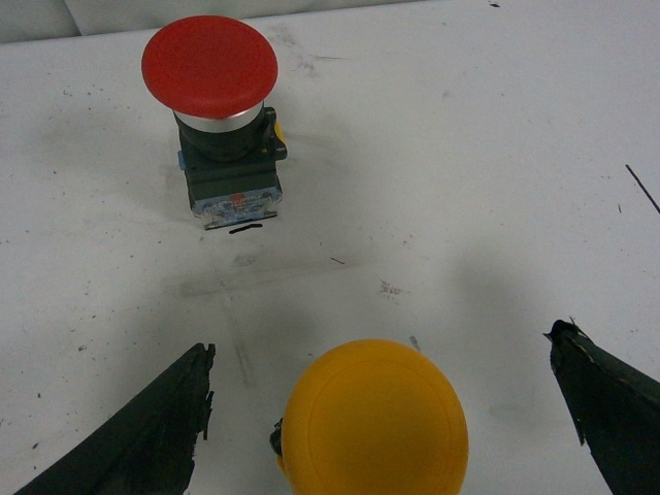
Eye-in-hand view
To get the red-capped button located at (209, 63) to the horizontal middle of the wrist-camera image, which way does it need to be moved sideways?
right
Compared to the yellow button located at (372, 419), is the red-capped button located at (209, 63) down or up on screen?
up
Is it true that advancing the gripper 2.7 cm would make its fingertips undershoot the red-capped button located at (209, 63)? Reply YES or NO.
YES
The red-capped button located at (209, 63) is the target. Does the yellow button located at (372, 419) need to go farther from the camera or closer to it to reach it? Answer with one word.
farther
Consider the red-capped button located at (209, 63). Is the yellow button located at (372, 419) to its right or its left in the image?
right
